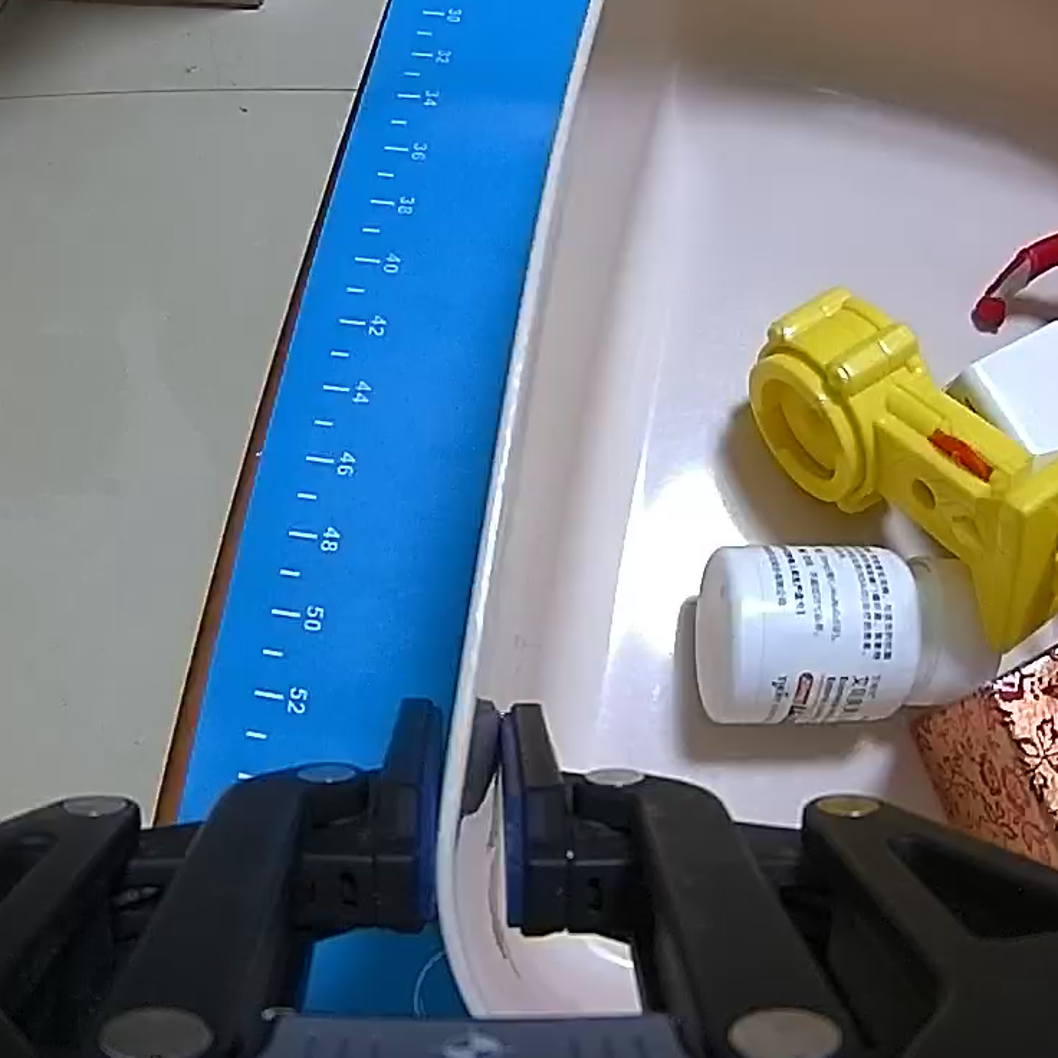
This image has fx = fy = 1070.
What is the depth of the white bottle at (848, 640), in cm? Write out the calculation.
True span ≈ 3.6 cm
Opposite edges: (848, 546), (848, 725)
Span in the image = 725 - 546 = 179 px
Depth = focal length × true span / span in the image = 1070 × 3.6 / 179 = 21.5 cm
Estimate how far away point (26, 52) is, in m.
0.923
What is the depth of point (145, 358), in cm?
77.6
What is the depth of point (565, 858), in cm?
9.9
